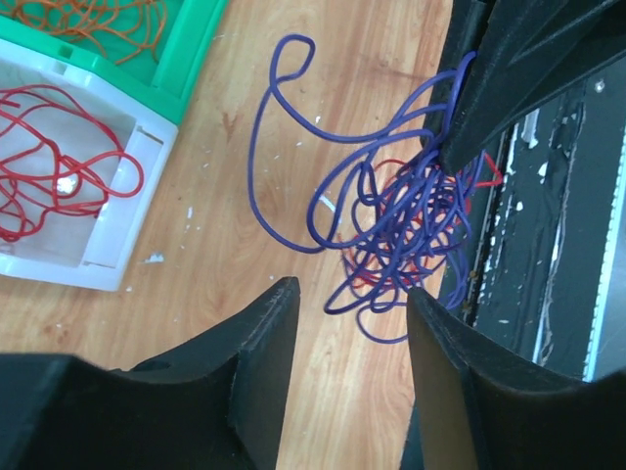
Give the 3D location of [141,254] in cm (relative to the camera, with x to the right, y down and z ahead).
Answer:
(-12.6, 1.4, 32.4)

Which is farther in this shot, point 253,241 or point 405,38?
point 405,38

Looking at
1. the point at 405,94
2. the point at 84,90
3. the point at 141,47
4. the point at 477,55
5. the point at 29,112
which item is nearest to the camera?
the point at 477,55

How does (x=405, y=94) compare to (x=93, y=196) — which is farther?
(x=405, y=94)

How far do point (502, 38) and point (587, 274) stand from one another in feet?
1.13

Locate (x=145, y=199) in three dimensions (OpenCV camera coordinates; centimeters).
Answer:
(-11.2, -2.4, 29.7)

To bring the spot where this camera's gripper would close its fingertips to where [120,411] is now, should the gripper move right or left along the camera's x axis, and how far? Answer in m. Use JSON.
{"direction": "left", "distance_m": 0.034}

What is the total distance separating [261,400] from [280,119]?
0.922ft

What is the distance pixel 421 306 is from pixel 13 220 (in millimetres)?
305

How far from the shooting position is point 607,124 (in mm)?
386

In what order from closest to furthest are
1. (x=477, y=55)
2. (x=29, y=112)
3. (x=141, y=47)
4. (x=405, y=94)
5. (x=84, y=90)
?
1. (x=477, y=55)
2. (x=84, y=90)
3. (x=29, y=112)
4. (x=141, y=47)
5. (x=405, y=94)

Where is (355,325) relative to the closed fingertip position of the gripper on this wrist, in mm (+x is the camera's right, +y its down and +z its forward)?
(21, 53, 193)

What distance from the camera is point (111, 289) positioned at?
288 mm

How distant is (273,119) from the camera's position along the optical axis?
34.5cm

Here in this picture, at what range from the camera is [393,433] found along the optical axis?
338 mm

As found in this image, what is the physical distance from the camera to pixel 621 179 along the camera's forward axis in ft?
1.26

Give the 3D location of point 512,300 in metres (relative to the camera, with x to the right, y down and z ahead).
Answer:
(0.178, 0.058, 0.361)

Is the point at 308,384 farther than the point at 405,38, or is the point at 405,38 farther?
the point at 405,38

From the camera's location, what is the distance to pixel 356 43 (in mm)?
360

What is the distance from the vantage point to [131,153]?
286 mm

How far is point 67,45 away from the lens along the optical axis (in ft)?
0.82

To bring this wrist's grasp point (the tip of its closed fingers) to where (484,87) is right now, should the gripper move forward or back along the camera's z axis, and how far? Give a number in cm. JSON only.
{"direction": "back", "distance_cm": 3.2}

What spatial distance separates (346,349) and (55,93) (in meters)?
0.27

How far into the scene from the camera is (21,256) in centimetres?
25.1

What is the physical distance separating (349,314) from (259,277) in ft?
0.26

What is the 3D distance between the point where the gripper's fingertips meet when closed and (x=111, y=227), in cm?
19.7

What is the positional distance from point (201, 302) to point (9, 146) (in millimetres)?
171
